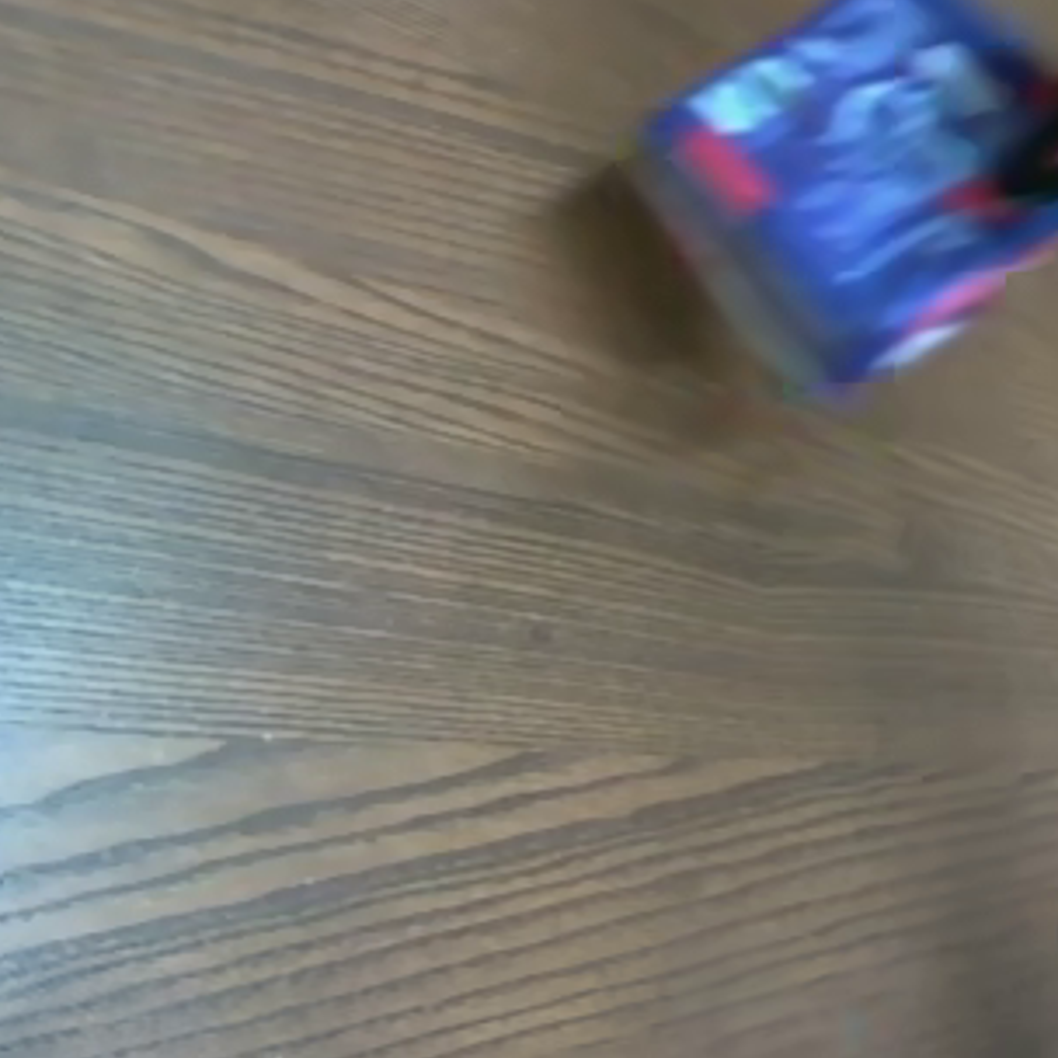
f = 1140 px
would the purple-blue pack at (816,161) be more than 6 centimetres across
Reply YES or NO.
YES
